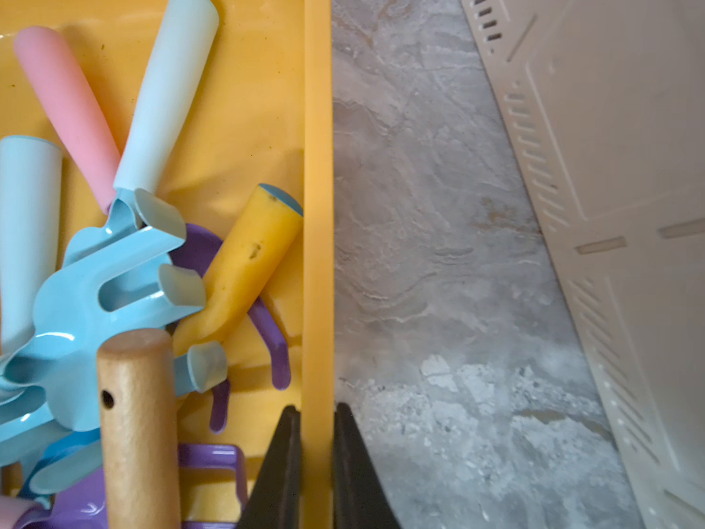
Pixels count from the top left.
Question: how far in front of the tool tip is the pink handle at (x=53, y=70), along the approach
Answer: 98mm more.

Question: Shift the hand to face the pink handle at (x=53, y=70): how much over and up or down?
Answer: Roughly 121mm to the left and 88mm up.

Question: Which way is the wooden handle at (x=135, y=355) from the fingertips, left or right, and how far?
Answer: From here, 50mm to the left.

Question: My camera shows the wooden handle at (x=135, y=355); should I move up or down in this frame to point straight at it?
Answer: Go up to aim at the wooden handle at (x=135, y=355).

